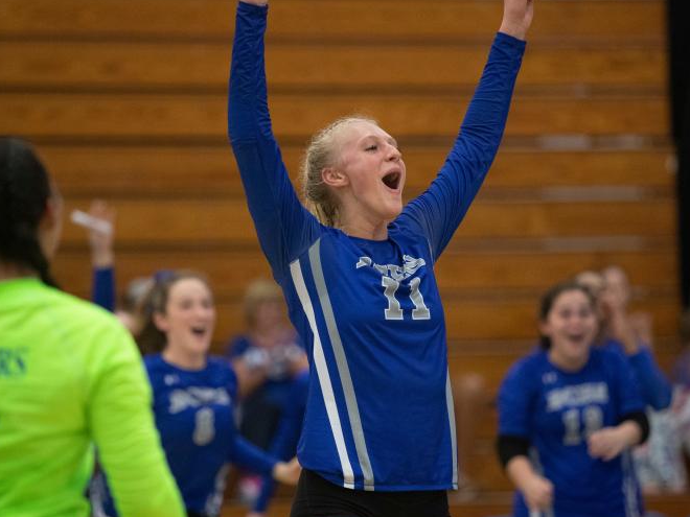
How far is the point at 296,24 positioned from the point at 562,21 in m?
2.23

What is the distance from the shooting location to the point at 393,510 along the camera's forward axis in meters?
6.95

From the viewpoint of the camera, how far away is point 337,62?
20.7 meters

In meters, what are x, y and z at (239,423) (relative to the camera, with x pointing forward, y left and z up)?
(17.75, 0.72, -1.13)

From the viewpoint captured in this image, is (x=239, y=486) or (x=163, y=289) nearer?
(x=163, y=289)

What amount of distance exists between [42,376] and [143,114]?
15.8m

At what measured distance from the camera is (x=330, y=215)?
7.86 metres

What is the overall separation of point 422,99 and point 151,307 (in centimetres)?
835

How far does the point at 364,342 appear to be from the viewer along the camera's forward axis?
703cm

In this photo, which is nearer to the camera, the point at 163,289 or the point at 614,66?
the point at 163,289

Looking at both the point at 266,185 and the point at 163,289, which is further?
the point at 163,289

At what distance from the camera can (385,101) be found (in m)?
20.7

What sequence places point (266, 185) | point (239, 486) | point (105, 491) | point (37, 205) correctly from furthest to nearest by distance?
point (239, 486) > point (105, 491) > point (266, 185) > point (37, 205)

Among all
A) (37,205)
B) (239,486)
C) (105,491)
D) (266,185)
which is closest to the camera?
(37,205)

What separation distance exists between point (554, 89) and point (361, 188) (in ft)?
45.4

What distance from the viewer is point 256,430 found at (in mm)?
17764

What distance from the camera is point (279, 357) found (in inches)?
700

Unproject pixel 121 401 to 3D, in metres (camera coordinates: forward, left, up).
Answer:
(4.70, 0.40, -0.26)

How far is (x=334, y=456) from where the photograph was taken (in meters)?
6.96

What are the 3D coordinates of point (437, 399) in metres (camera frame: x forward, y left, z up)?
(7.09, -0.25, -0.39)

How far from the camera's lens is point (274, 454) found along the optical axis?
1483cm

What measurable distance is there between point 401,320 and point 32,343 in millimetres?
2454

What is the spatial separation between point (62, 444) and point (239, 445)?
7813mm
